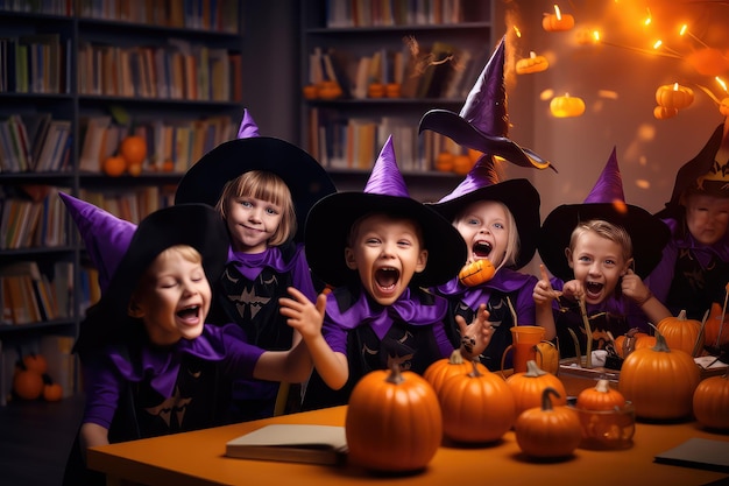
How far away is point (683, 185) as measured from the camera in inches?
160

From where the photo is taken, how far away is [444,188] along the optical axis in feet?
24.7

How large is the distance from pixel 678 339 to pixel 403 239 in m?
0.85

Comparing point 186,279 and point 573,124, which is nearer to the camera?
point 186,279

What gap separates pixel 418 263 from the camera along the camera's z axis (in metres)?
3.23

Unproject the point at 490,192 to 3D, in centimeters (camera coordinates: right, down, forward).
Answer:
(40, -16, 360)

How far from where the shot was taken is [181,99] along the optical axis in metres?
7.30

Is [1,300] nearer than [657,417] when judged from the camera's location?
No

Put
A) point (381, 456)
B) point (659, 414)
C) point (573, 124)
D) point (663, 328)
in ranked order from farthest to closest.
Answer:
point (573, 124) → point (663, 328) → point (659, 414) → point (381, 456)

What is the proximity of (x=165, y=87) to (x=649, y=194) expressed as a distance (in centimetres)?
317

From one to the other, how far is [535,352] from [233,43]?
5244 mm

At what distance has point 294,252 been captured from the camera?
3604 millimetres

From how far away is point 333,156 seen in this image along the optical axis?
7.60 m

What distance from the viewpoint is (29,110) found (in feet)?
22.6

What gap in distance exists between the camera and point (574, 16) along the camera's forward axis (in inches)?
238

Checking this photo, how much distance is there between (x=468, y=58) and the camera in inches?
281

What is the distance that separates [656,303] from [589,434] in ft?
4.46

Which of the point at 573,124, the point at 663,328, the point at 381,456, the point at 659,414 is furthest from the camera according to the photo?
the point at 573,124

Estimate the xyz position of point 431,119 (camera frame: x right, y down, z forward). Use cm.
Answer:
(21, -38, 354)

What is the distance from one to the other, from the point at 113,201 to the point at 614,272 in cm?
416

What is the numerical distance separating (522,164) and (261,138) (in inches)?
34.0

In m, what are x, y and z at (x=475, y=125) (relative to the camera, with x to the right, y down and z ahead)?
(0.36, -0.38, 3.64)

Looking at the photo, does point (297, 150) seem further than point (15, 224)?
No
